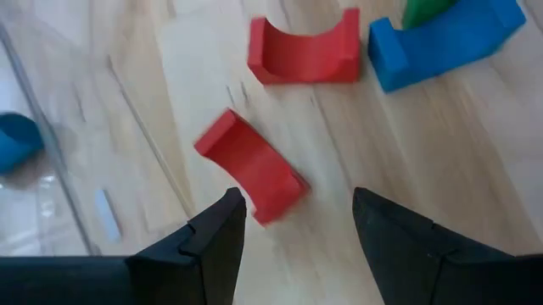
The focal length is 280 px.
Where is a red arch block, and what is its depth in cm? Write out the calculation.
Location: (250, 165)
Endpoints: (211, 125), (288, 209)
Apparent size = sqrt((288 - 211)**2 + (209 - 125)**2) = 114 px
Real size ~ 6.2 cm
Depth = focal length * real size / apparent size = 280 * 6.2 / 114 = 15.2 cm
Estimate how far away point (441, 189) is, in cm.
14.4
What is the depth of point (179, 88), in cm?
19.8
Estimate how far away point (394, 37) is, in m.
0.13
